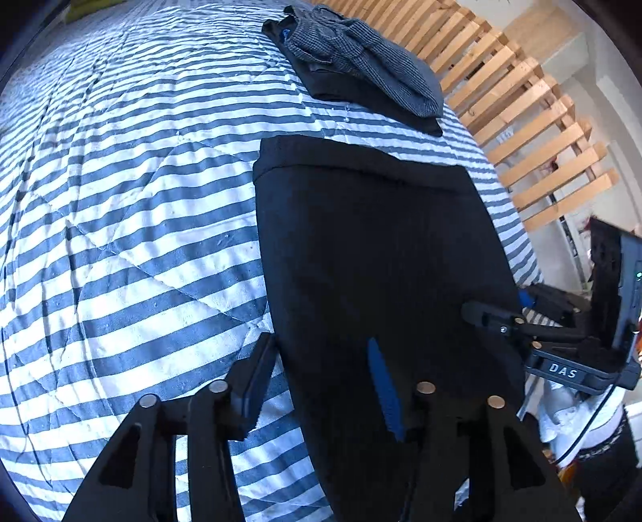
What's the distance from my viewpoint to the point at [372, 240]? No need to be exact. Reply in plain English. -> The depth is 15 cm.
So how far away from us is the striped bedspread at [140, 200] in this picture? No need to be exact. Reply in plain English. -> It's roughly 12 cm from the lens.
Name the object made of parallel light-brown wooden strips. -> A slatted wooden frame
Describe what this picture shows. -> Black robot grippers reach over a striped bedspread on which a long black piece of fabric is laid out, with more dark folded clothing and a slatted wooden frame near the top.
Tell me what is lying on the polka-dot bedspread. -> The bedspread is striped, not polka-dot; dark clothing or fabric lies on it.
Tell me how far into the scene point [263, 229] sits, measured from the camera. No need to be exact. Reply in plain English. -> About 13 cm.
